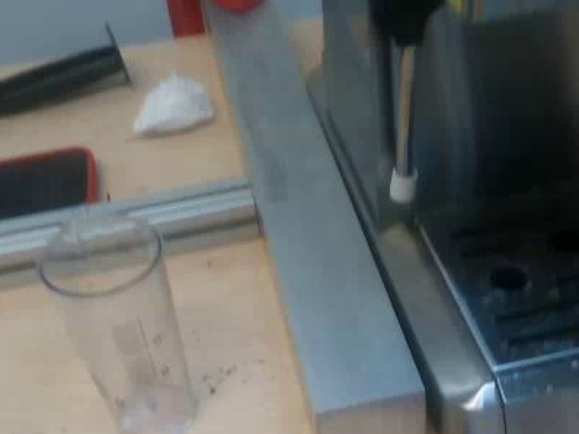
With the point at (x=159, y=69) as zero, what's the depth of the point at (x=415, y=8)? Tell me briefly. My estimate is -34 centimetres.
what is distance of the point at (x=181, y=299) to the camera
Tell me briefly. It's 51 centimetres away.
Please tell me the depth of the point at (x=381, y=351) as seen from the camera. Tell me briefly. I'd say 40 centimetres.
